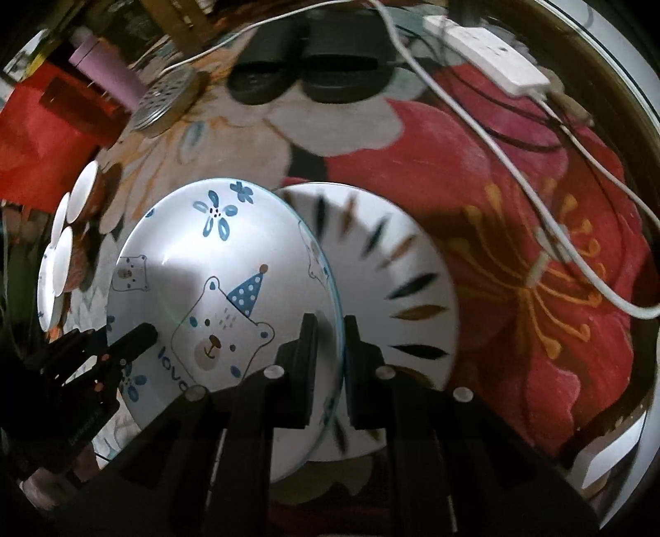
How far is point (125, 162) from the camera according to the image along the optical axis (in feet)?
0.982

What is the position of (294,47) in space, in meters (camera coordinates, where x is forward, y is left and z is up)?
(0.214, 0.037, 0.250)

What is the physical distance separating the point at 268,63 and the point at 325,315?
11.02 inches

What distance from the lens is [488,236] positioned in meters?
0.171

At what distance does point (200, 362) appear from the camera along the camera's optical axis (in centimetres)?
14.8

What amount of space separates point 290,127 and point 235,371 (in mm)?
224

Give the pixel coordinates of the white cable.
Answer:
[486,138]

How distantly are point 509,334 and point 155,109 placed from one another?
484 millimetres

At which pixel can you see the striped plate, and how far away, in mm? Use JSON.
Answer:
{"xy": [396, 269], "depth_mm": 168}

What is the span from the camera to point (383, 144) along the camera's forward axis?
0.672 feet

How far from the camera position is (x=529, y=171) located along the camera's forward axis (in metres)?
0.171

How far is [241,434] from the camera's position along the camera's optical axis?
51 millimetres

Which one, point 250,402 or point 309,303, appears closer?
point 250,402

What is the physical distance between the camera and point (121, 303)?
145 mm

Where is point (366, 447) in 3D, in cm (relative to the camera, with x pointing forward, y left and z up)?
(13.4, -2.7, -12.1)

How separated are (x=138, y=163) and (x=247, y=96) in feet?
0.671

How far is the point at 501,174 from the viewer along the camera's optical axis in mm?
177

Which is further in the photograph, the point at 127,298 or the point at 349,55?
the point at 349,55

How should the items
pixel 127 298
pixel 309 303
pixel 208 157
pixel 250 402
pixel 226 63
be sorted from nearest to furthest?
pixel 250 402 < pixel 309 303 < pixel 127 298 < pixel 208 157 < pixel 226 63
